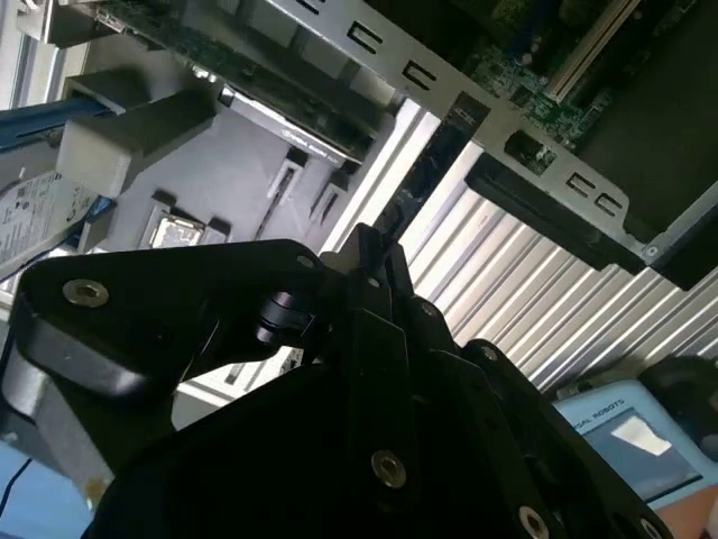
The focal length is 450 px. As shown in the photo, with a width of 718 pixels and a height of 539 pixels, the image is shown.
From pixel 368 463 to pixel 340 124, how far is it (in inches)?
9.79

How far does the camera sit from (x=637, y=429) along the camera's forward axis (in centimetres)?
42.6

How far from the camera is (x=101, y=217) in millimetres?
331

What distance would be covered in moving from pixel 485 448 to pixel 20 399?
0.075 metres

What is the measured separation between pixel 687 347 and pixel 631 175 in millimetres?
270

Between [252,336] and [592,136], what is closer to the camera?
[252,336]

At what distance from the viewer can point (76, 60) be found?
0.307 meters

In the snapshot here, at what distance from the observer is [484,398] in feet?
0.283

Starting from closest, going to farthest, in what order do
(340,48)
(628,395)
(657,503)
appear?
(340,48) < (628,395) < (657,503)

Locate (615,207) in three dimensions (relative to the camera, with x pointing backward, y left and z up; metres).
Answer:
(-0.174, -0.102, 0.024)

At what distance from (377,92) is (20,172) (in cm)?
22.1

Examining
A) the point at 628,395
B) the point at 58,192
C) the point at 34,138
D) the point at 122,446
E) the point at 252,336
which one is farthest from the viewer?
the point at 628,395

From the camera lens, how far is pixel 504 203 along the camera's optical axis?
0.210m

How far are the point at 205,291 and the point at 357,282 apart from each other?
0.131 feet

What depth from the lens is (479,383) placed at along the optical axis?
0.090m

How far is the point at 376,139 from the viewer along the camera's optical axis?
293 millimetres

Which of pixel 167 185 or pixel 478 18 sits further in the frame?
pixel 167 185

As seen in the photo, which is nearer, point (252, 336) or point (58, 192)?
point (252, 336)

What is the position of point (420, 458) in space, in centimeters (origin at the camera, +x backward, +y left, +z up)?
(-6.7, -0.9, -2.9)

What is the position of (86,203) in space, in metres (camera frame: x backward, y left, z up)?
(-0.320, 0.197, 0.047)

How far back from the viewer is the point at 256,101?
0.795 ft

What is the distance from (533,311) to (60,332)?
397mm

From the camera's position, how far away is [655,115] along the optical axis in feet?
0.860
